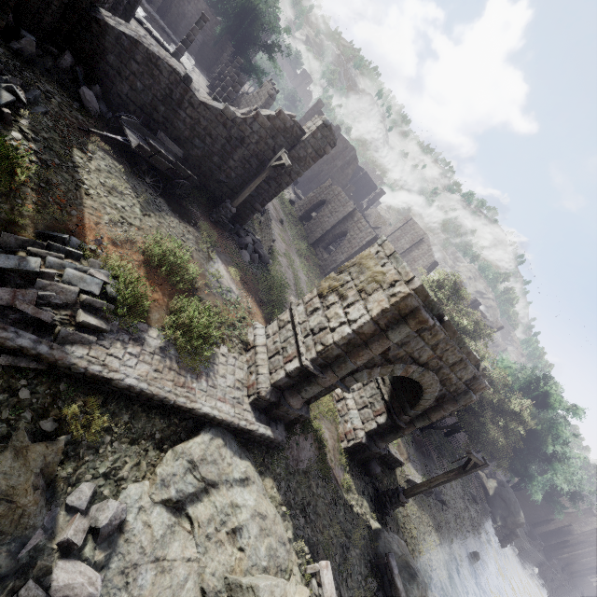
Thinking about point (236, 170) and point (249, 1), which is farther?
point (249, 1)

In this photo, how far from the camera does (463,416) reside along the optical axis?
2267 cm

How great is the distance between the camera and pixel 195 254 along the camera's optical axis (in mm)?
11234

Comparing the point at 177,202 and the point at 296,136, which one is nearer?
the point at 177,202

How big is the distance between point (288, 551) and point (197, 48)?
43620 millimetres

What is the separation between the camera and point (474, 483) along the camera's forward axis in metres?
34.6

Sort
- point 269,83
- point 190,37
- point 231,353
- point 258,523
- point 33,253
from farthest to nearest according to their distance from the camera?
point 269,83, point 190,37, point 231,353, point 258,523, point 33,253

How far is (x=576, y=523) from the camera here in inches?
2194

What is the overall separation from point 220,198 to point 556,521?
75574 mm

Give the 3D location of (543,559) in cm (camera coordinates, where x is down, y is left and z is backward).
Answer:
(4695, -4409, -5375)

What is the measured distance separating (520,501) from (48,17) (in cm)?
8055

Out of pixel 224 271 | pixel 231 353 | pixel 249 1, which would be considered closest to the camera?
pixel 231 353

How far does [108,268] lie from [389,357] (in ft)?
26.9

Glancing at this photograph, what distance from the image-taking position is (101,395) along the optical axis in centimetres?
629

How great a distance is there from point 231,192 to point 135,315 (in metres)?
10.2

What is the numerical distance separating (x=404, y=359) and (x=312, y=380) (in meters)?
2.98

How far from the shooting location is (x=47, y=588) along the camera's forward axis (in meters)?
4.52

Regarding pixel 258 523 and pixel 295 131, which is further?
pixel 295 131

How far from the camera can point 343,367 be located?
8742mm

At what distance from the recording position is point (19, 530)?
463cm

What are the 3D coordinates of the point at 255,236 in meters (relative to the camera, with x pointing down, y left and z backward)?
(-3.61, 2.52, -17.38)

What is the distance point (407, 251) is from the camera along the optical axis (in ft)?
158

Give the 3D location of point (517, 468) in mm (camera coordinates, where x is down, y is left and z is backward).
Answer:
(16379, -21045, -28719)
